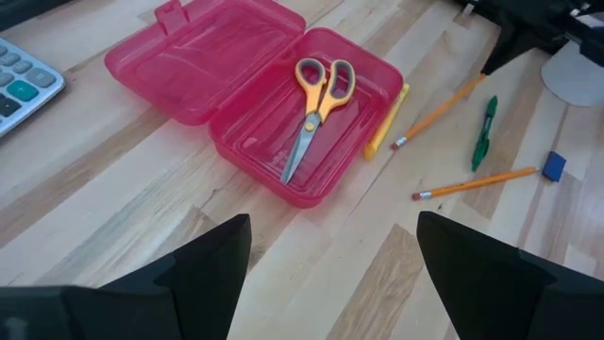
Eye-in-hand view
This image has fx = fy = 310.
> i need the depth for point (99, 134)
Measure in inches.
around 12.3 in
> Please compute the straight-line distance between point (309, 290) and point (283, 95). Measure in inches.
around 8.8 in
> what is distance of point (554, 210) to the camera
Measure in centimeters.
around 36.4 cm
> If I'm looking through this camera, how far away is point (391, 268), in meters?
around 0.298 m
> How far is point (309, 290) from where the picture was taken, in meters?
around 0.276 m
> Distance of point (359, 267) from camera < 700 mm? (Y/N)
Y
